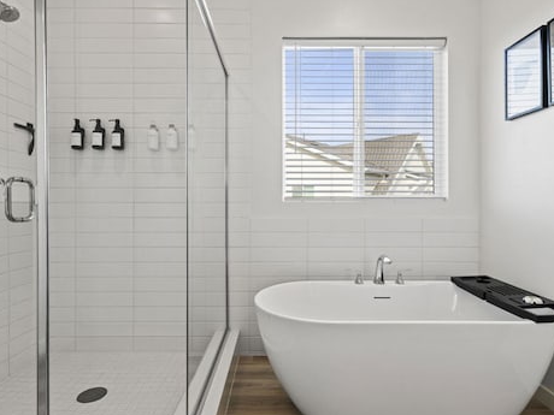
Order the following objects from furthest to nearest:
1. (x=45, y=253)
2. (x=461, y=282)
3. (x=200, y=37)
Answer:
1. (x=461, y=282)
2. (x=200, y=37)
3. (x=45, y=253)

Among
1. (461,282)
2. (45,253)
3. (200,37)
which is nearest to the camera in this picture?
(45,253)

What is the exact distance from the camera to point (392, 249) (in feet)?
9.37

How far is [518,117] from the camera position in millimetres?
2383

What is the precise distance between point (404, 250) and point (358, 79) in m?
1.26

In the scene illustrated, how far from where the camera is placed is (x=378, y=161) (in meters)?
2.92

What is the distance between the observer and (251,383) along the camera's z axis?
2449 mm

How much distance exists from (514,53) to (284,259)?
6.31ft

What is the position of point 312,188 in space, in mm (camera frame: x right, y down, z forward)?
(256, -138, 2919)

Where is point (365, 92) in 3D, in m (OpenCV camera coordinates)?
(0.64, -0.83, 2.92)

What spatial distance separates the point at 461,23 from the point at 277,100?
141cm

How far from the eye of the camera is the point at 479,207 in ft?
9.39

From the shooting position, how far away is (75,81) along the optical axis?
1601 mm

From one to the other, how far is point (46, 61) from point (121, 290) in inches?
36.8

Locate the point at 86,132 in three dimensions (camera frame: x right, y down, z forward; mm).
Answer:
(-764, -299, 1638)

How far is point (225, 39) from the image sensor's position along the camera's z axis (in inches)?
112

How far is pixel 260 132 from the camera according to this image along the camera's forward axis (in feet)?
9.43

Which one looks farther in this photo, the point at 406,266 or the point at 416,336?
the point at 406,266

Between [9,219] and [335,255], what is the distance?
1.94 metres

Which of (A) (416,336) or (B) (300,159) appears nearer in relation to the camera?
(A) (416,336)

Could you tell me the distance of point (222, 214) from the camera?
8.65 ft

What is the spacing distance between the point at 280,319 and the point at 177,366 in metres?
0.47
